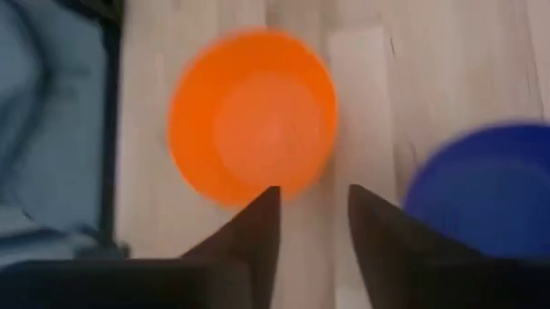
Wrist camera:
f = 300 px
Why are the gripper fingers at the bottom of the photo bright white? The gripper fingers are not white; they are black.
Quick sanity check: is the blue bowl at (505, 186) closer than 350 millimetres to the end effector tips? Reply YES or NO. YES
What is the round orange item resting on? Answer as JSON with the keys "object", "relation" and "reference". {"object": "orange bowl", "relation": "on", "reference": "light wood-look surface"}
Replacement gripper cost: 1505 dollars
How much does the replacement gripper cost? 1505 dollars
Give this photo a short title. Two bowls below a gripper
